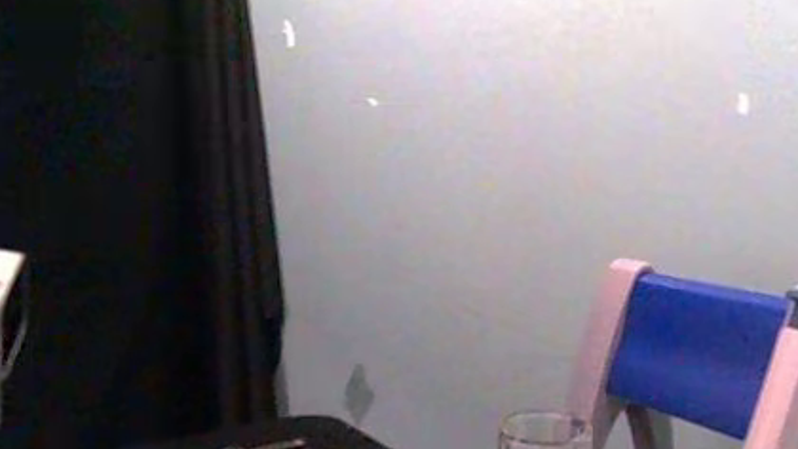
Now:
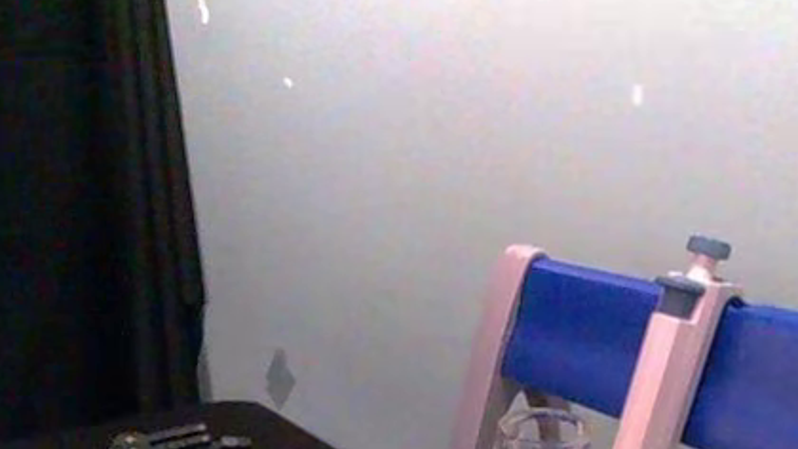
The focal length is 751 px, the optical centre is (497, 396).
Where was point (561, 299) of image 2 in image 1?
[670, 314]
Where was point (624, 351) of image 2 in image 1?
[741, 367]
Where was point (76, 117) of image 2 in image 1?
[167, 139]
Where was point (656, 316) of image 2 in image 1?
[785, 331]
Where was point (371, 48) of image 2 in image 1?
[459, 65]
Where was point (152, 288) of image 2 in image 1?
[235, 304]
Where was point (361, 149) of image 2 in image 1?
[447, 165]
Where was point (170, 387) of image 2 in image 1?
[249, 401]
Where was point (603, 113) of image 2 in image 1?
[704, 124]
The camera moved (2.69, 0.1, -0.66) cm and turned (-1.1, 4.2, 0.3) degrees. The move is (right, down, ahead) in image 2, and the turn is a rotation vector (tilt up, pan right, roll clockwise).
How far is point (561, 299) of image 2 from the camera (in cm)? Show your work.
Same point in image 1: (670, 314)
Lens distortion: small
Corrected for the turn = (670, 314) rotated by (1.1, -4.2, -0.3) degrees = (613, 300)
Shift in x = 613 − 561 = 52 px
Pixels from centre = 613 − 497 = 116 px
Depth = (focal length × move right − pixels from centre × move ahead) / shift = (751 × 2.69 − 116 × (-0.66)) / 52 = (2020.19 − (-76.56)) / 52 = 2096.75 / 52 = 40.3 cm
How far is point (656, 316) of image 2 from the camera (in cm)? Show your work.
Same point in image 1: (785, 331)
Lens distortion: small
Corrected for the turn = (785, 331) rotated by (1.1, -4.2, -0.3) degrees = (724, 317)
Shift in x = 724 − 656 = 68 px
Pixels from centre = 724 − 497 = 227 px
Depth = (focal length × move right − pixels from centre × move ahead) / shift = (751 × 2.69 − 227 × (-0.66)) / 68 = (2020.19 − (-149.82)) / 68 = 2170.01 / 68 = 31.9 cm
